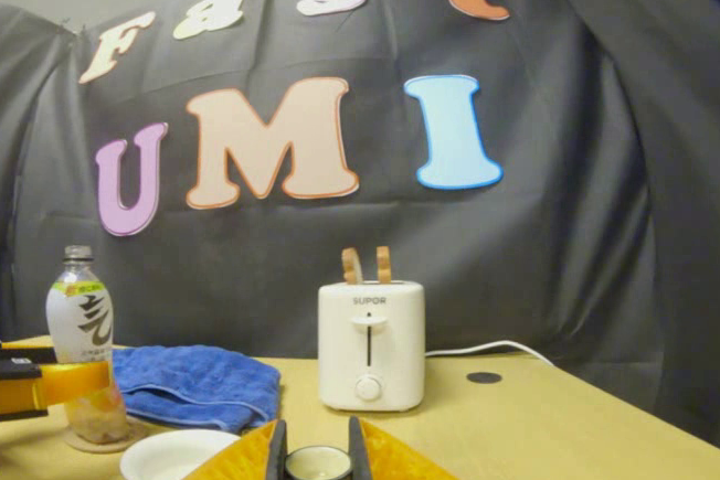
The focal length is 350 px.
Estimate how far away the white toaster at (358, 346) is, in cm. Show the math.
Physical size ≈ 12.8 cm
Edges: (318, 346), (424, 346)
Size in the image = 424 − 318 = 106 px
Distance = focal length × physical size ÷ size in the image = 350 × 12.8 ÷ 106 = 42.3 cm
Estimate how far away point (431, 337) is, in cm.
66.9
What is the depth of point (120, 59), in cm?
77.5
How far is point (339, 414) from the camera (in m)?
0.410
